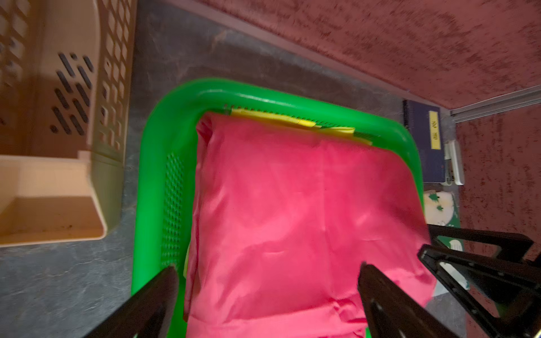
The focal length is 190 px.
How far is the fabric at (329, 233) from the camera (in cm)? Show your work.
True size ≈ 27.1 cm
Edges: (192, 224), (427, 241)
Size in pixels = sqrt((427 - 192)^2 + (241 - 224)^2) = 236 px
Distance = focal length * true size / size in pixels = 190 * 27.1 / 236 = 21.8 cm
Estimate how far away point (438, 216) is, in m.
0.41
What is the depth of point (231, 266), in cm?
17.6
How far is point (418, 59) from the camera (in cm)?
39.5
